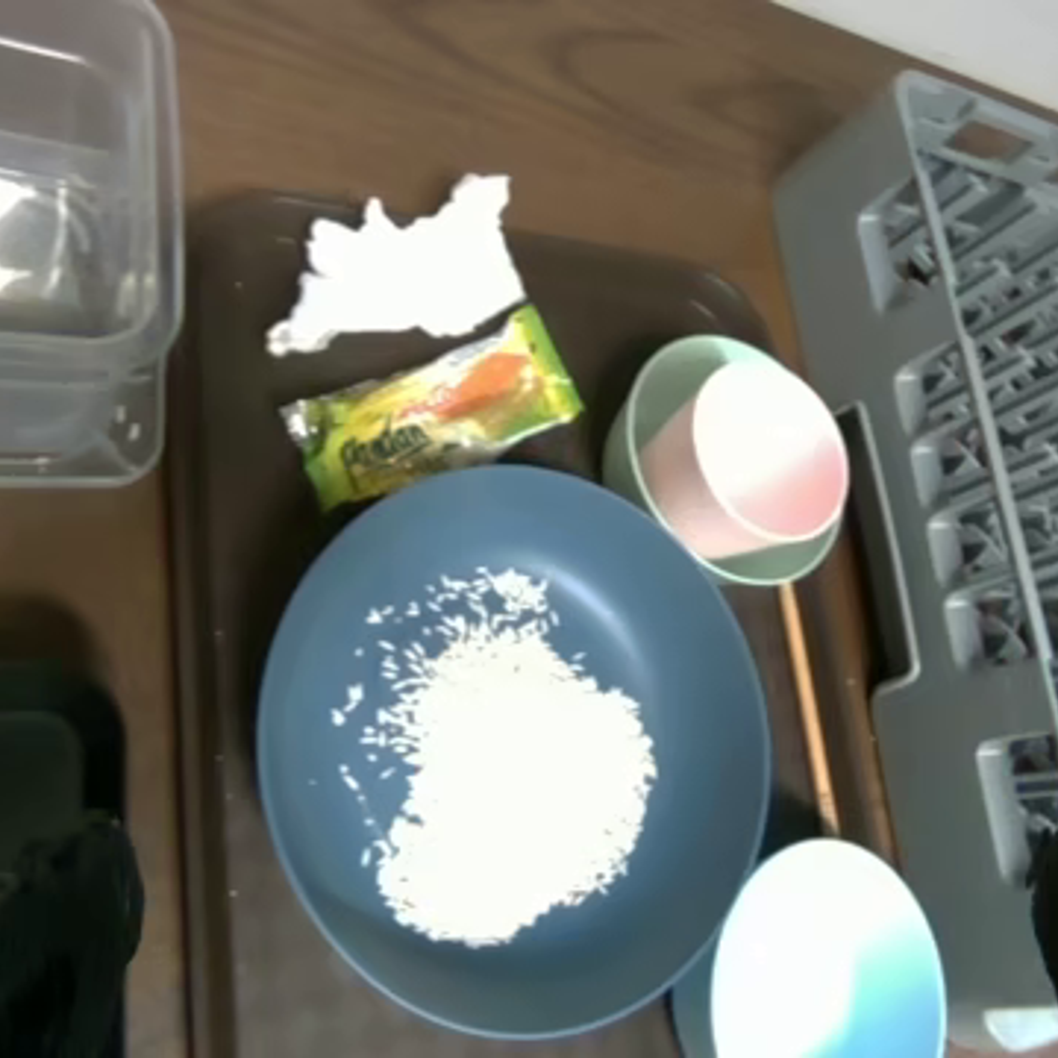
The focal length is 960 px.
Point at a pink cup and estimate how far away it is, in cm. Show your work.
Position in the image: (745, 456)
Endpoints: (681, 540), (820, 400)
Size in the image = √((820 − 681)² + (540 − 400)²) = 197 px
Physical size ≈ 8.4 cm
Distance = focal length × physical size / size in the image = 960 × 8.4 / 197 = 40.9 cm
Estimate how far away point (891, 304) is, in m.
0.501
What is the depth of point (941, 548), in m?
0.464
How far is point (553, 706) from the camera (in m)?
0.401
